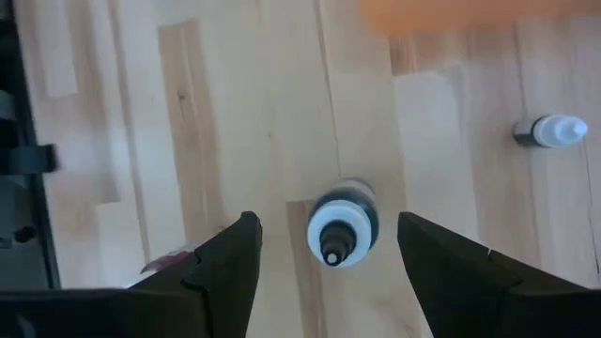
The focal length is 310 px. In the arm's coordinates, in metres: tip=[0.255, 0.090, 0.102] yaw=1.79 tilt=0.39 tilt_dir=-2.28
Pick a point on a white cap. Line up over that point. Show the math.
White cap: at (320, 220)
Where the gripper would land: (338, 213)
Gap right in the image: about -0.007 m
Gap up in the image: about -0.004 m
Image right, in the arm's axes = (cos(yaw), sin(yaw)) = (cos(1.79), sin(1.79)) = (-0.217, 0.976)
Image up, in the arm's axes = (-sin(yaw), cos(yaw)) = (-0.976, -0.217)
Move = gap right * image right + gap up * image up = -0.007 * (-0.217, 0.976) + (-0.004) * (-0.976, -0.217) = (0.005, -0.006) m
Goal = tip + move = (0.255, 0.090) + (0.005, -0.006) = (0.260, 0.084) m
Length of the move = sqrt(0.005^2 + (-0.006)^2) = 0.008 m
Lined up before the move (within 0.02 m)? 0.008 < 0.02, so yes
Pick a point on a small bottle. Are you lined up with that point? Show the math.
Small bottle: at (549, 131)
Where the gripper would land: (338, 213)
Gap right in the image: about 0.106 m
Gap up in the image: about 0.037 m
Image right, in the arm's axes = (cos(yaw), sin(yaw)) = (cos(1.79), sin(1.79)) = (-0.217, 0.976)
Image up, in the arm's axes = (-sin(yaw), cos(yaw)) = (-0.976, -0.217)
Move = gap right * image right + gap up * image up = 0.106 * (-0.217, 0.976) + 0.037 * (-0.976, -0.217) = (-0.059, 0.095) m
Goal = tip + move = (0.255, 0.090) + (-0.059, 0.095) = (0.196, 0.185) m
Length of the move = sqrt((-0.059)^2 + 0.095^2) = 0.112 m
Lined up (within 0.02 m)? 0.112 >= 0.02, so no
